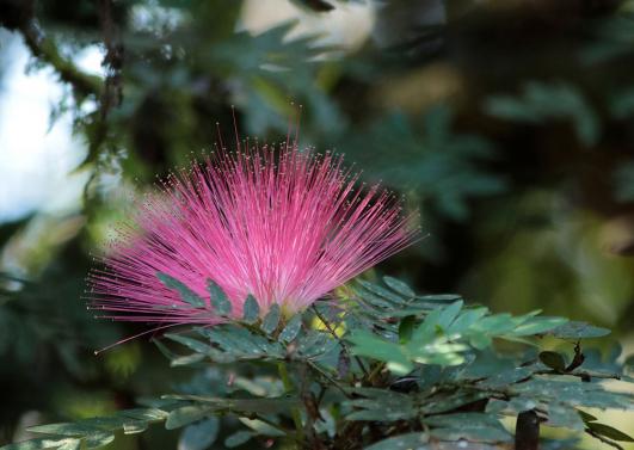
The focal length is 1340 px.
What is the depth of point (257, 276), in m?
0.321
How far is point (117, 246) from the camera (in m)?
0.328
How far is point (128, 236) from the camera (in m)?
0.329
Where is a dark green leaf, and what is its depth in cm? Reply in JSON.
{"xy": [468, 427], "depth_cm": 28.1}
